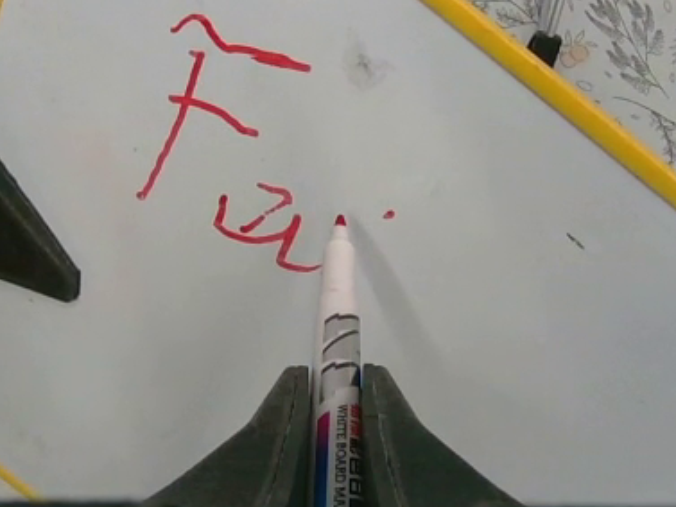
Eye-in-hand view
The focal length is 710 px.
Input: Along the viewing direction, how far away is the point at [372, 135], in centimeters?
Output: About 18.8 centimeters from the camera.
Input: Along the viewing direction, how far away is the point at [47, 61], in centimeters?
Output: About 21.1 centimeters from the camera.
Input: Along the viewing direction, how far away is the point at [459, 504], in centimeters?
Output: About 7.8 centimeters from the camera.
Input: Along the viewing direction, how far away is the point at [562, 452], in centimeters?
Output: About 20.3 centimeters from the camera.
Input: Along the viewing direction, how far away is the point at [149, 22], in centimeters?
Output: About 19.6 centimeters from the camera.
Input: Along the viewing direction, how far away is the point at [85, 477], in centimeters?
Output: About 28.4 centimeters from the camera.
